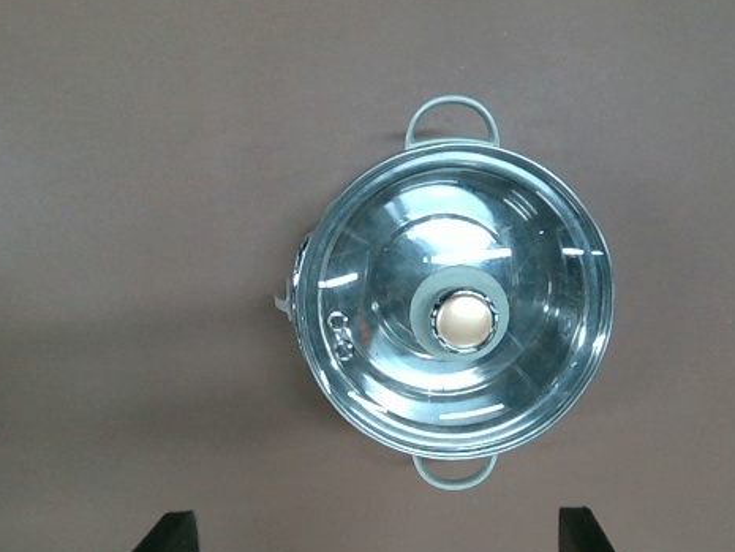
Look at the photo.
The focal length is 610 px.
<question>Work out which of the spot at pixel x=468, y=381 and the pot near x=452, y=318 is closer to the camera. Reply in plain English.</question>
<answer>The pot near x=452, y=318 is the nearer one.</answer>
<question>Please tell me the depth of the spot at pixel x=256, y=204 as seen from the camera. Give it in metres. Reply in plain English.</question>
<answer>It's about 0.585 m away.</answer>
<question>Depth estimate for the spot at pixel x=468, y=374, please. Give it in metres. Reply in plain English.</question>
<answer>I'd estimate 0.534 m.</answer>
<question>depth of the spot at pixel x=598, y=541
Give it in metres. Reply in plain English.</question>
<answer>Looks like 0.122 m.</answer>
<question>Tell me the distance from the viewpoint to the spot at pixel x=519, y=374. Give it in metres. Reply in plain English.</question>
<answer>Close to 0.517 m.</answer>
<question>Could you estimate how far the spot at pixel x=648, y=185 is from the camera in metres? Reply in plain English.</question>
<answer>0.570 m, roughly.</answer>
